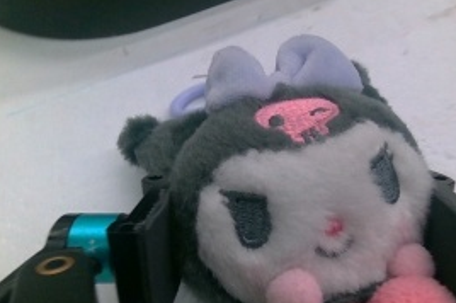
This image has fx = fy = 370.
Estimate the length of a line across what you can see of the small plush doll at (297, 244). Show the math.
Actual size ≈ 6.0 cm
Edges: (196, 291), (431, 182)
Size in the image = √((431 - 196)² + (291 - 182)²) = 259 px
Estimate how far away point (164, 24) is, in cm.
17.0
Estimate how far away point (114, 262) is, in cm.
7.3
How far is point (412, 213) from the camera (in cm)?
8.2
